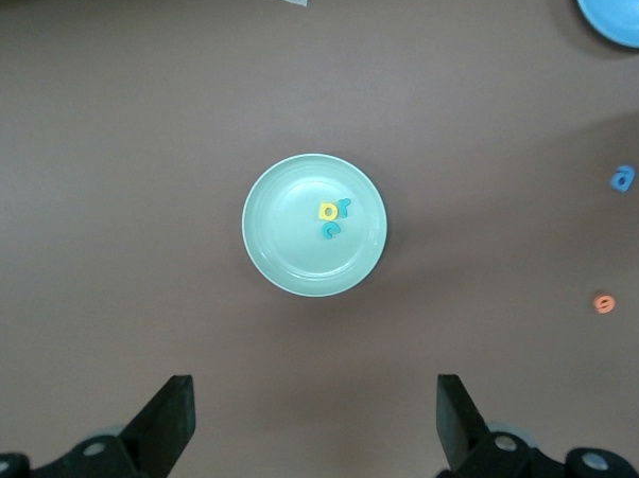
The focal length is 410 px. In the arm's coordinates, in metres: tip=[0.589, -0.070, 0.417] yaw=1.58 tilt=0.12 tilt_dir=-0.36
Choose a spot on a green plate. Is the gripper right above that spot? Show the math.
Green plate: pixel (308, 260)
Spot straight below the gripper: (348, 214)
Offset right in the image ≈ -0.058 m
Offset up in the image ≈ -0.065 m
Image right, in the arm's axes = (cos(yaw), sin(yaw)) = (cos(1.58), sin(1.58)) = (-0.009, 1.000)
Image up, in the arm's axes = (-sin(yaw), cos(yaw)) = (-1.000, -0.009)
Move = offset right × image right + offset up × image up = -0.058 × (-0.009, 1.000) + (-0.065) × (-1.000, -0.009) = (0.066, -0.057) m
Target = tip + move = (0.589, -0.070) + (0.066, -0.057) = (0.655, -0.127) m
Length of the move = √(0.066² + (-0.057)²) = 0.087 m
Lined up (within 0.02 m)? 0.087 ≥ 0.02, so no
